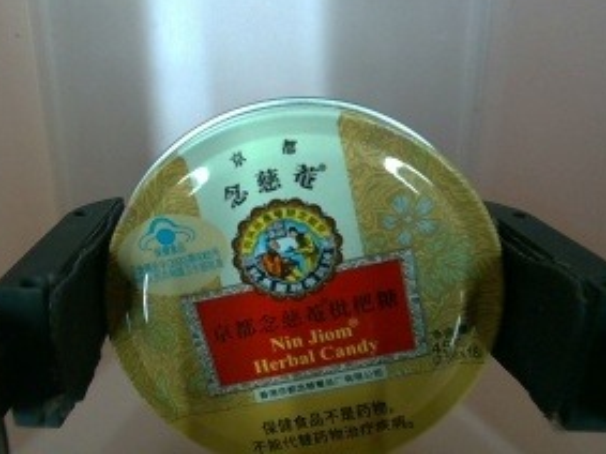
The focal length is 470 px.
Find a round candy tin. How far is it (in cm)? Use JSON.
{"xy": [305, 279], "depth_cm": 6.9}
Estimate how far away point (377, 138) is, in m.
0.065
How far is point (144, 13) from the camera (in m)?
0.147
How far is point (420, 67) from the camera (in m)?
0.148
